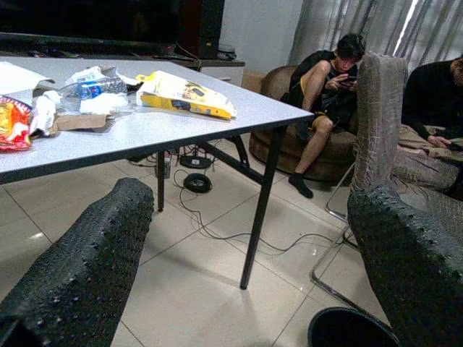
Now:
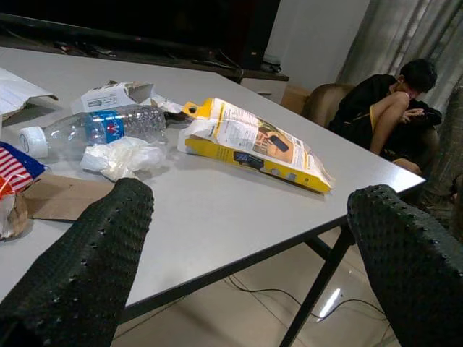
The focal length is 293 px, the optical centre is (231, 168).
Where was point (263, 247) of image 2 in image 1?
[184, 139]
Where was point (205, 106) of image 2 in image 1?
[150, 76]
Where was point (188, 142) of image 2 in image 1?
[142, 97]
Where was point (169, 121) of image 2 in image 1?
[131, 92]
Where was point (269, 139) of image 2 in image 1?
[191, 90]
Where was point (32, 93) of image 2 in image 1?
[40, 78]
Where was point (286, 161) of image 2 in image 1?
[202, 101]
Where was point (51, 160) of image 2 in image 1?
[62, 109]
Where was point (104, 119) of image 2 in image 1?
[89, 86]
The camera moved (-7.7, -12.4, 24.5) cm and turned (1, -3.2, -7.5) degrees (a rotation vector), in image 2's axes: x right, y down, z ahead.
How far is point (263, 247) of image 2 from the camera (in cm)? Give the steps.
Match in image 1: (184, 139)
Lens distortion: small
With the camera's turn undone = (184, 139) rotated by (-1, 3.2, 7.5) degrees = (204, 140)
Disparity in y = 140 − 247 = -107 px
Pixels from centre = 140 − 168 = -28 px
Depth = (focal length × move down − pixels from centre × move ahead) ÷ disparity = (293 × (-12.4) − (-28) × 24.5) ÷ (-107) = (-3633.2 − (-686)) ÷ (-107) = -2947.2 ÷ (-107) = 27.5 cm
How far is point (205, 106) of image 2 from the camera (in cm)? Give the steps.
Match in image 1: (150, 76)
Lens distortion: small
With the camera's turn undone = (150, 76) rotated by (-1, 3.2, 7.5) degrees = (180, 74)
Disparity in y = 74 − 106 = -32 px
Pixels from centre = 74 − 168 = -94 px
Depth = (focal length × move down − pixels from centre × move ahead) ÷ disparity = (293 × (-12.4) − (-94) × 24.5) ÷ (-32) = (-3633.2 − (-2303)) ÷ (-32) = -1330.2 ÷ (-32) = 41.6 cm
